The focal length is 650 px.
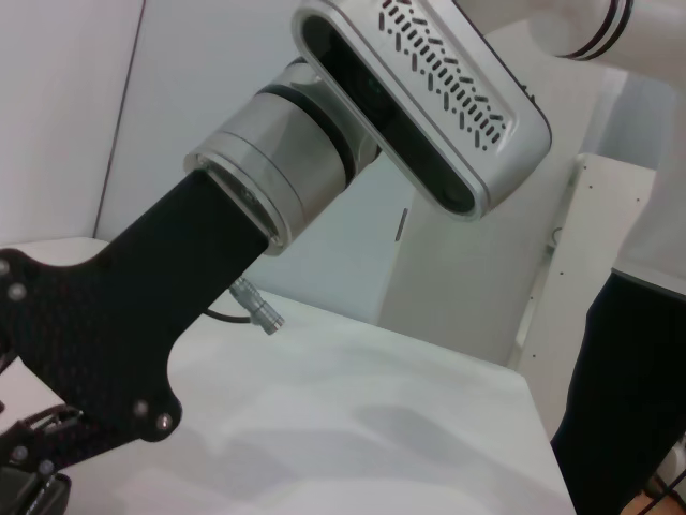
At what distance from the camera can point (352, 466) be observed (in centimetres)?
43.2

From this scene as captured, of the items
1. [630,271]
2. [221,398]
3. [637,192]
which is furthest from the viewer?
[637,192]

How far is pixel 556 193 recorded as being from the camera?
1.87 meters

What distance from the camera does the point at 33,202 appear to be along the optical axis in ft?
2.44

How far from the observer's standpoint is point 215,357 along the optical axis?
56.3 centimetres

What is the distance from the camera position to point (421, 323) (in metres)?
1.81

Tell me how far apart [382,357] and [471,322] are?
122.2 centimetres

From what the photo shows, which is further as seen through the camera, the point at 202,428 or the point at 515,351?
the point at 515,351

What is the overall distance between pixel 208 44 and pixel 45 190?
26.9cm

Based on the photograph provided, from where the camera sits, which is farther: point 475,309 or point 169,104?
point 475,309

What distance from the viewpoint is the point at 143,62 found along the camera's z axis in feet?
2.78

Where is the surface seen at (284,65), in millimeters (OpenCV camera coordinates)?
(-65, -245, 823)

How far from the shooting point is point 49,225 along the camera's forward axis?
0.79 metres

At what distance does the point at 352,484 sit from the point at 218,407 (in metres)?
0.12

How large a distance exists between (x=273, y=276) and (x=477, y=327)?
114.8 cm

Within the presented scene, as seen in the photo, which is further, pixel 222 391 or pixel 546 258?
pixel 546 258

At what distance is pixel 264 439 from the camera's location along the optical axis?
434 mm

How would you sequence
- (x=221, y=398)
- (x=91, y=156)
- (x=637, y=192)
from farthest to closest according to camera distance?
(x=637, y=192) > (x=91, y=156) > (x=221, y=398)

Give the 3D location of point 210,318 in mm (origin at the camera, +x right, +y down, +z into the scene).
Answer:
(-130, 59, 677)

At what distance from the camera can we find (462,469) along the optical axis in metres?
0.48

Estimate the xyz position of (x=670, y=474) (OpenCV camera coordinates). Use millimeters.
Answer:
(1052, 674, 2074)

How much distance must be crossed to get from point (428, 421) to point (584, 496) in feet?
2.25
